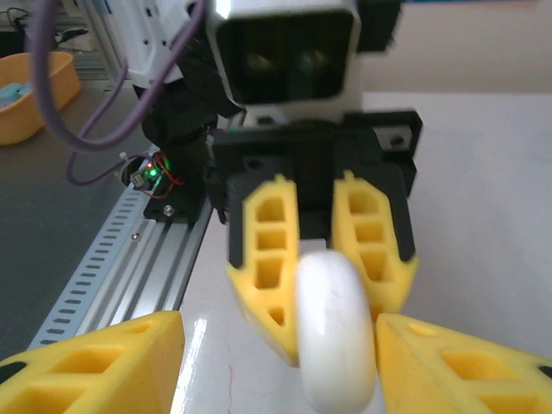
Measured left/right from the fingertips, the rail near [112, 267] sits 19cm left.
In the pointing direction, the distance still to close between the jaws and the rail near [112, 267] is 24cm.
